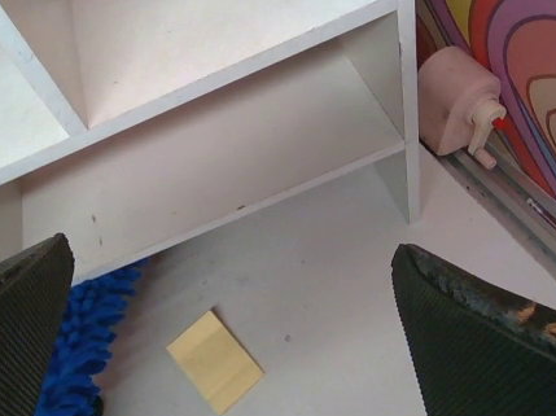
the yellow sticky note at (208, 354) maximum length: 7.6 cm
viewer distance to the white bookshelf at (127, 114): 28.4 cm
camera depth of the yellow sticky note at (208, 354): 45.0 cm
